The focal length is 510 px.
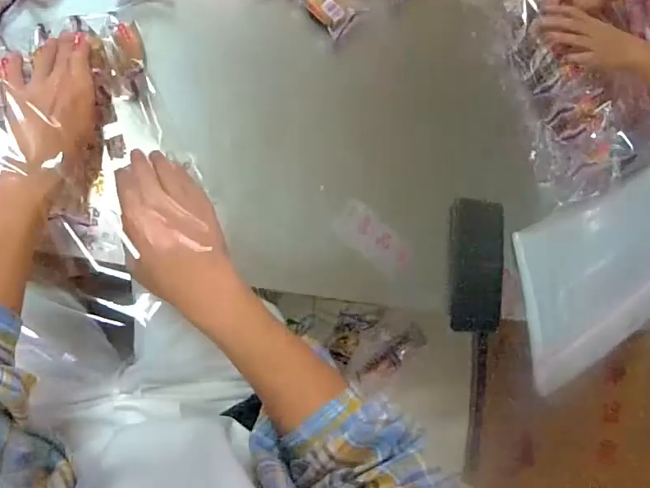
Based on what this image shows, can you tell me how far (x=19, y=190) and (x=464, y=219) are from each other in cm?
51.1

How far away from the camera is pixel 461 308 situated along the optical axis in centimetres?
62.7

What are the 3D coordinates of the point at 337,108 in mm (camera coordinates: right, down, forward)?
(20, -161, 599)

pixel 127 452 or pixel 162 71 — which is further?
pixel 162 71

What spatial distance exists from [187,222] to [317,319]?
33.04 inches

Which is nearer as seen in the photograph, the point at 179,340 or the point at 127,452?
the point at 127,452

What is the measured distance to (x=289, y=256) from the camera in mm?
554

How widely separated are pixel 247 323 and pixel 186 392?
0.174 metres

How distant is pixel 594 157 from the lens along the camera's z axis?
0.684 metres

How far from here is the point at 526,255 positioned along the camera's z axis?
2.149ft

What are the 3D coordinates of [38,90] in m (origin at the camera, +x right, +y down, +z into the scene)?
(-0.246, -0.136, 0.377)

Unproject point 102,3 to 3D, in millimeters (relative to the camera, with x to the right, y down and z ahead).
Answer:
(-252, -291, 512)

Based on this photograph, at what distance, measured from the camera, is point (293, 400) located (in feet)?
1.283

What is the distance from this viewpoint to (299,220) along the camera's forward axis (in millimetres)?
566

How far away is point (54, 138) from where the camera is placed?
1.245 ft

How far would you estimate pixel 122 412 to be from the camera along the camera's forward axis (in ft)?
1.602

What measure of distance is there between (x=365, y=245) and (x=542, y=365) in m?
0.342

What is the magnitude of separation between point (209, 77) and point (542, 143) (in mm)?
492

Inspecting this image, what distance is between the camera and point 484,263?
0.637 metres

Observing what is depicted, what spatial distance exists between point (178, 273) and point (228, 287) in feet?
0.140
